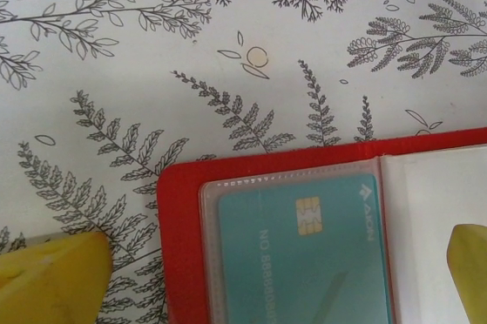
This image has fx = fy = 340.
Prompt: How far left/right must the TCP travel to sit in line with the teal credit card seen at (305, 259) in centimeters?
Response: right by 0.8 centimeters

